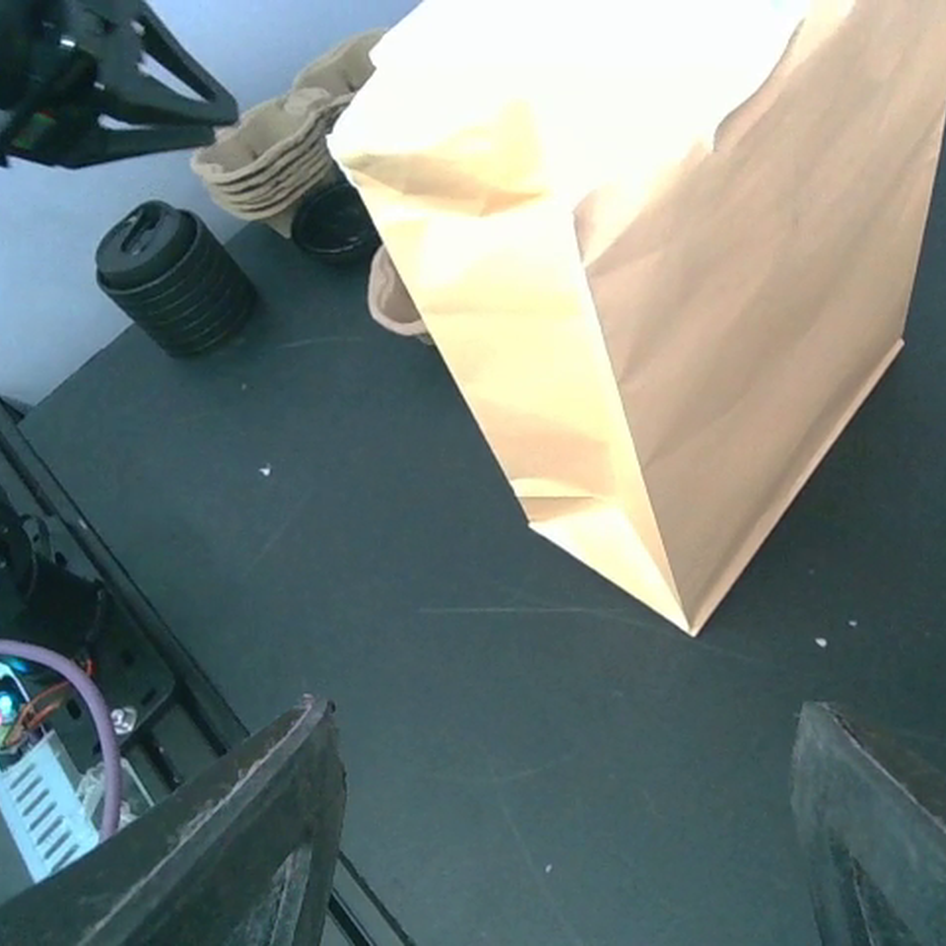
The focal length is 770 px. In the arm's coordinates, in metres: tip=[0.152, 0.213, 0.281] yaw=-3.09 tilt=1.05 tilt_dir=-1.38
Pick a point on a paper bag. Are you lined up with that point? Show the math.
Paper bag: pixel (653, 231)
Going straight down, the gripper lands at: (728, 910)
Gap right in the image ≈ 0.015 m (measured in the arm's xy plane; from this camera angle, the point appears left of the landing spot)
Gap up in the image ≈ 0.121 m
Image right, in the arm's axes = (cos(yaw), sin(yaw)) = (cos(-3.09), sin(-3.09)) = (-0.999, -0.052)
Image up, in the arm's axes = (-sin(yaw), cos(yaw)) = (0.052, -0.999)
Move = gap right × image right + gap up × image up = 0.015 × (-0.999, -0.052) + 0.121 × (0.052, -0.999) = (-0.009, -0.122) m
Target = tip + move = (0.152, 0.213) + (-0.009, -0.122) = (0.143, 0.091) m
Length of the move = √((-0.009)² + (-0.122)²) = 0.122 m
Lined up (within 0.02 m)? 0.122 ≥ 0.02, so no
